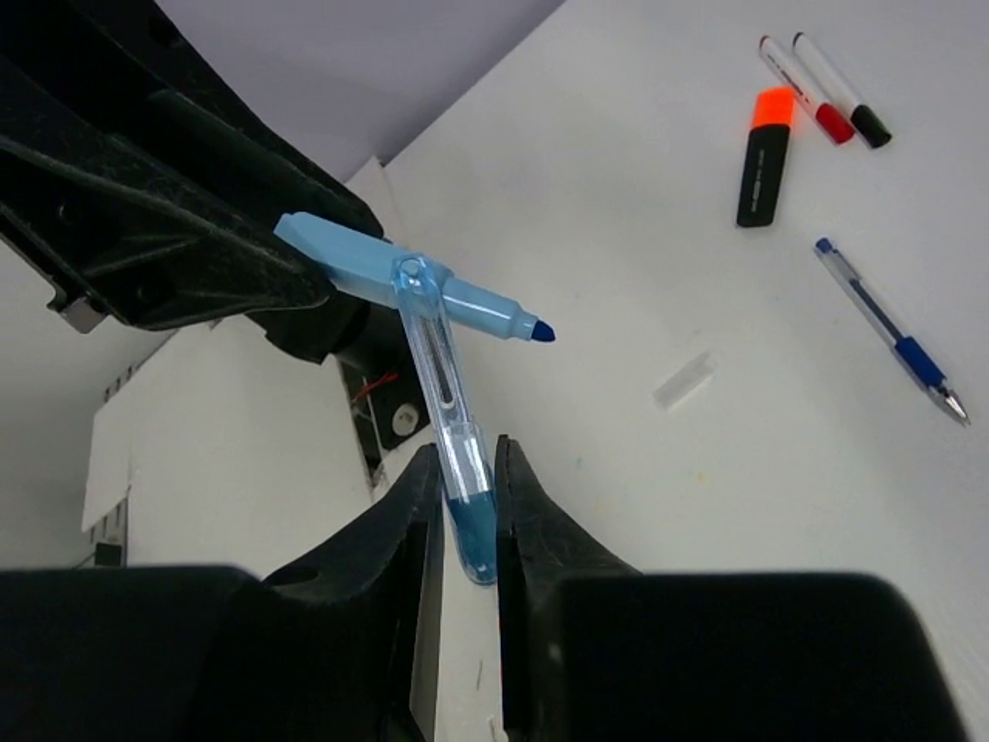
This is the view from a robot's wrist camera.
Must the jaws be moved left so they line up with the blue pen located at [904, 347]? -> No.
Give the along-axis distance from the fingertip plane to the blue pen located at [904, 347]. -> Around 0.141 m.
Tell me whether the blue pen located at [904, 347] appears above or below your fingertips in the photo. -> Above.
